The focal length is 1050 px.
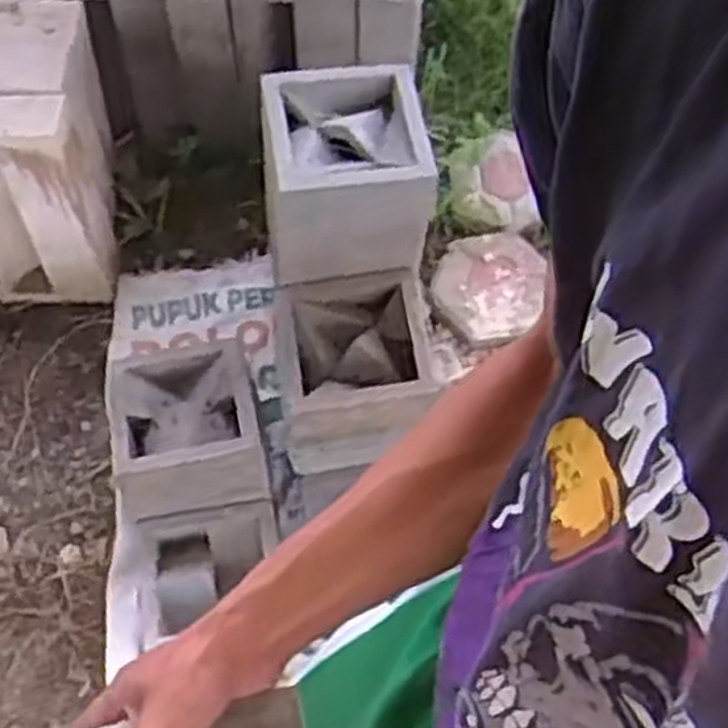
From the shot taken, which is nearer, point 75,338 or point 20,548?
point 20,548

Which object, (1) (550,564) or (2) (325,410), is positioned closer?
(1) (550,564)

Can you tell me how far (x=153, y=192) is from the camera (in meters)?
1.846

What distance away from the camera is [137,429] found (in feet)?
4.857

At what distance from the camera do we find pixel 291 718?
600mm

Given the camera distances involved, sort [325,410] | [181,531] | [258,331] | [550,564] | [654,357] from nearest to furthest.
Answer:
[654,357] < [550,564] < [325,410] < [181,531] < [258,331]

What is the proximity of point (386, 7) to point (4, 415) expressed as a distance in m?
0.881

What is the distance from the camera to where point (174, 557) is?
155.8 centimetres

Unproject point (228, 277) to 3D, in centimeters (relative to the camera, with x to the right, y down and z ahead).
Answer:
(-23.2, -14.8, 178.0)

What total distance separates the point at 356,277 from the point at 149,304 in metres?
0.449

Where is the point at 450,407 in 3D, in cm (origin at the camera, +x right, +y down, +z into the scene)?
(4.4, 2.2, 53.6)

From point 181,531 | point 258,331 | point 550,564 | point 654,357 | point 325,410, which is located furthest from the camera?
point 258,331

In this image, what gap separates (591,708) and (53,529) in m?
1.353

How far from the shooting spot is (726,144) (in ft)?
0.879

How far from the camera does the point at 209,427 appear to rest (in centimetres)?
149.0

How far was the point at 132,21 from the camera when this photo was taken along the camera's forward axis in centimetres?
164.9

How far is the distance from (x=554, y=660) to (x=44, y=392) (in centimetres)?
144.7

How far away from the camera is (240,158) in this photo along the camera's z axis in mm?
1813

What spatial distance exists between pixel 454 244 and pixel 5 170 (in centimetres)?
72.2

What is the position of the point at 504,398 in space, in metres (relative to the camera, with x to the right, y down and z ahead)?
(0.069, 0.017, 0.518)

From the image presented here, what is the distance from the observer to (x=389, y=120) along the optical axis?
4.512ft

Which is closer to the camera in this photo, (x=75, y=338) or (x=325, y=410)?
(x=325, y=410)

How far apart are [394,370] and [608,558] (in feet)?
3.502
